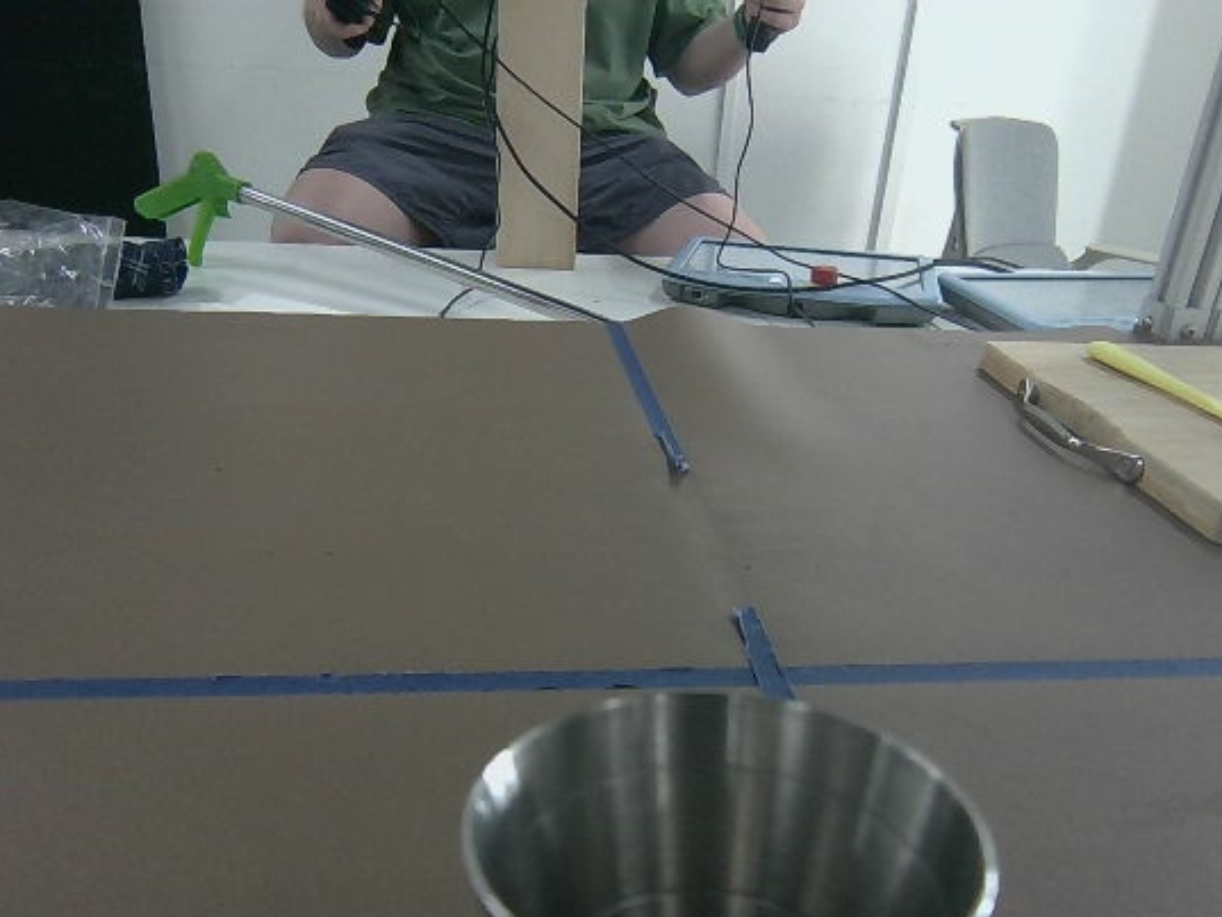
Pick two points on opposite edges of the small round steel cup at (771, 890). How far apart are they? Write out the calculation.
True size ≈ 8.2 cm
Endpoints: (474, 890), (997, 890)
Size in pixels = 997 - 474 = 523 px
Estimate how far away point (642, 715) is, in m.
0.200
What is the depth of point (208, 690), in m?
0.310
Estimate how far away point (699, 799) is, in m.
0.200
